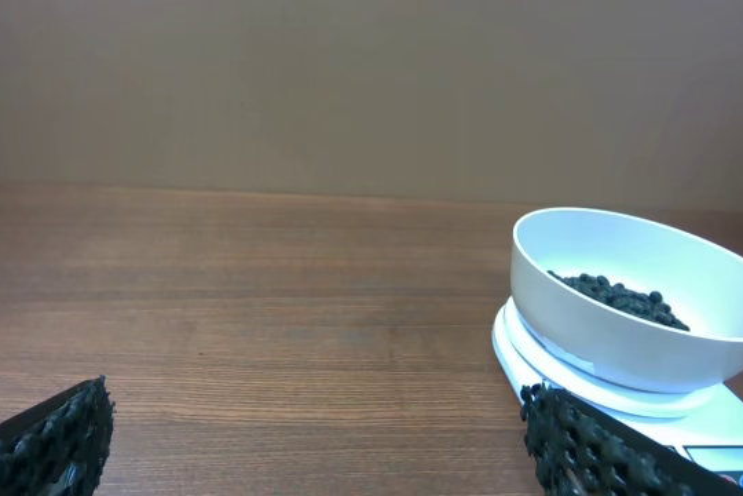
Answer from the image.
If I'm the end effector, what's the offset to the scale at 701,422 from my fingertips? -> The move is 0.237 m to the right, 0.151 m down and 0.135 m forward.
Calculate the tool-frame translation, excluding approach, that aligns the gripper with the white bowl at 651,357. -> The in-plane displacement from the gripper axis to the white bowl at 651,357 amounts to 0.180 m to the right and 0.091 m down.
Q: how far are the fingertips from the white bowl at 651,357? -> 0.237 m from the fingertips.
